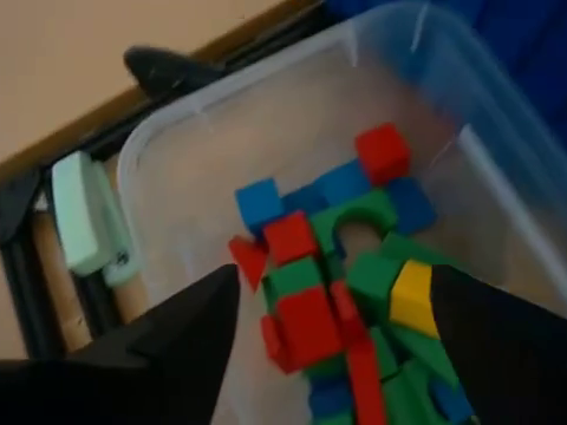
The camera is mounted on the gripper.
A bar sliding in from the right side of the image would reach which one last, the yellow brick seen at (410, 302) or the flat-faced red plastic block seen at (302, 308)?
The flat-faced red plastic block
If the wrist turned the camera away from the yellow brick seen at (410, 302), would it be turning left or right?
Left
